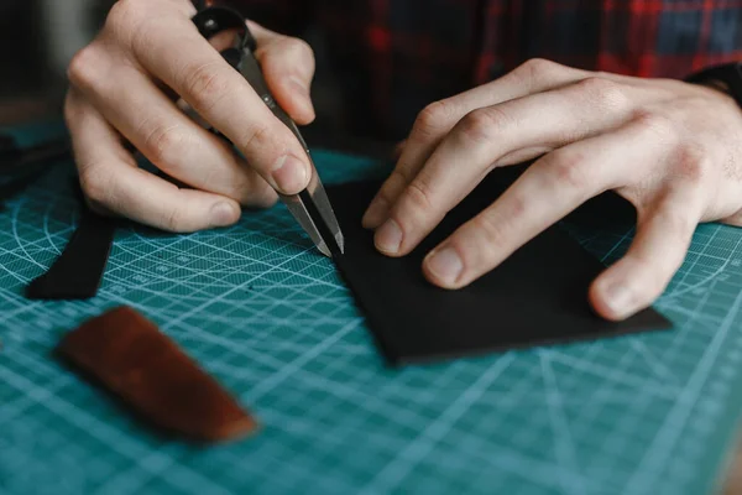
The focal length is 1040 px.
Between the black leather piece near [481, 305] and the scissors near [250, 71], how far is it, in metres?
0.163 metres or so.
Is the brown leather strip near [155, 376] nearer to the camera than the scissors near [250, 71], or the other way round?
Should be the brown leather strip.
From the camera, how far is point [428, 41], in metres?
The depth is 0.647 metres.
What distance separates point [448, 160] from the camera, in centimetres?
Point [448, 160] sits about 42.1 centimetres away.
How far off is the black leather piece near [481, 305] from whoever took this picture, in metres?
Estimated at 0.385 metres.
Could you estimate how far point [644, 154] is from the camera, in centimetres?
The camera is 42.3 centimetres from point [644, 154].
